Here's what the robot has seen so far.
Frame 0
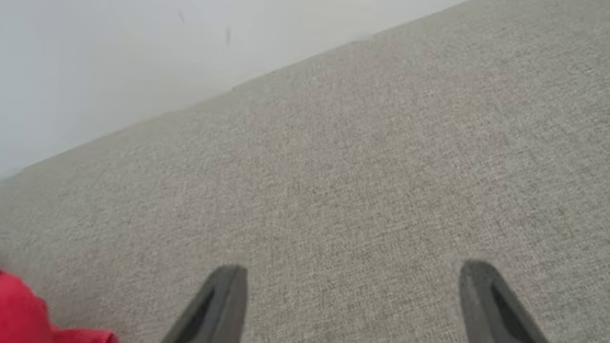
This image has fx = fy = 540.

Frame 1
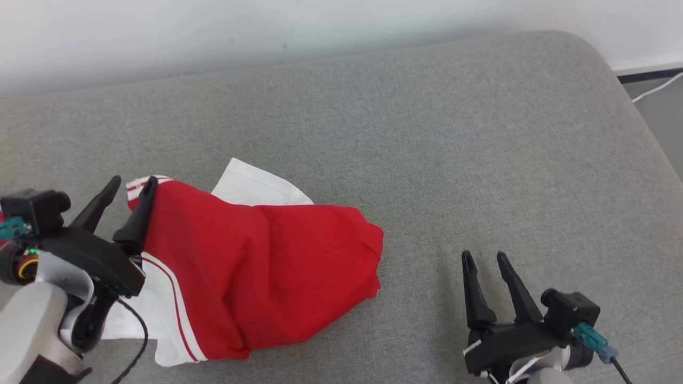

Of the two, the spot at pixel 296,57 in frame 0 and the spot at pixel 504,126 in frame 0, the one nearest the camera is the spot at pixel 504,126 in frame 0.
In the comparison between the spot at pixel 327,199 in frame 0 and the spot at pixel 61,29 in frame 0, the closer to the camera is the spot at pixel 327,199 in frame 0.
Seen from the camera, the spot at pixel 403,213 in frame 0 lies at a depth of 19.8 centimetres.
